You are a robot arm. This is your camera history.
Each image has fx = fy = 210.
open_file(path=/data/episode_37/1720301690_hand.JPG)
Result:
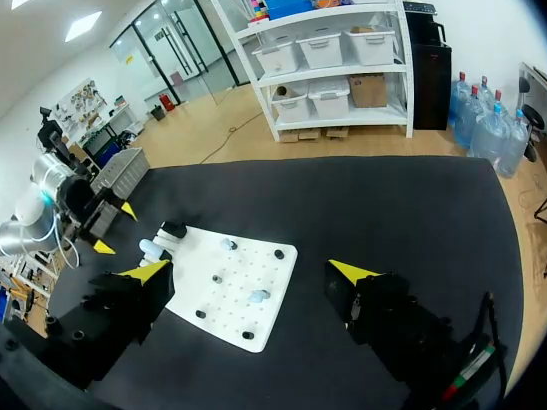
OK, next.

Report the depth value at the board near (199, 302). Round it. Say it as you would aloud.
twenty-eight centimetres
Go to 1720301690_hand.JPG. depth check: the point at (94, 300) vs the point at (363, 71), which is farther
the point at (363, 71)
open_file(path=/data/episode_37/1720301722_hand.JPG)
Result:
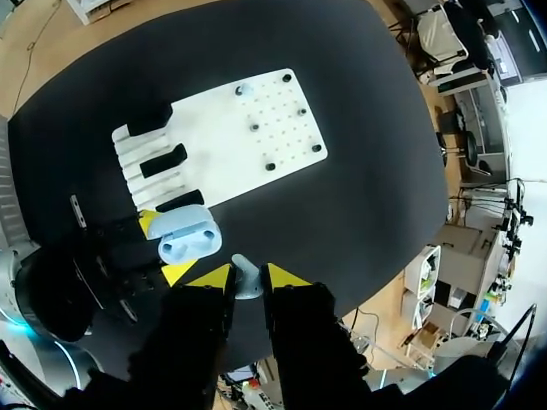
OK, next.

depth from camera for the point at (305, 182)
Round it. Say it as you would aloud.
thirty-two centimetres
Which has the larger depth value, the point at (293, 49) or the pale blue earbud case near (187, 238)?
the point at (293, 49)
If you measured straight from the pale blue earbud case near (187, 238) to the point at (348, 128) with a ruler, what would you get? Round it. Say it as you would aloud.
thirty-two centimetres
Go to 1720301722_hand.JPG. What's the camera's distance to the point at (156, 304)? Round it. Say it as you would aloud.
twenty-eight centimetres
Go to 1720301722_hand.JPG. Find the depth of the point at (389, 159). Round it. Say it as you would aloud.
thirty-seven centimetres
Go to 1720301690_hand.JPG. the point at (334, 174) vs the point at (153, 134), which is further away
the point at (153, 134)
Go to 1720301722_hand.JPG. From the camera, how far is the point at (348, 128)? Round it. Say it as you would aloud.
thirty-four centimetres
